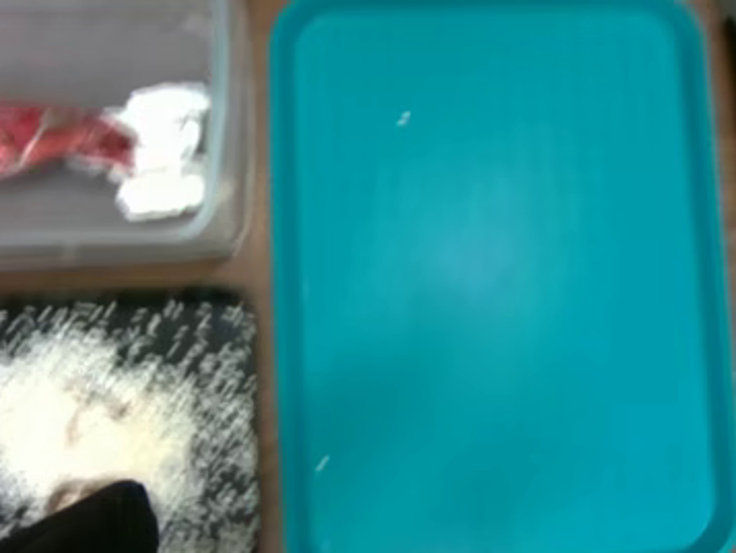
what is distance of point (534,215) to the camera around 45.2 cm
What depth does the camera see point (444,44) at? around 46.7 cm
What's the distance from my viewpoint to point (400,225)? around 45.7 cm
Does point (38,467) sit beyond the 75 cm mark from the camera? no
Range to point (611,442)? around 43.6 cm
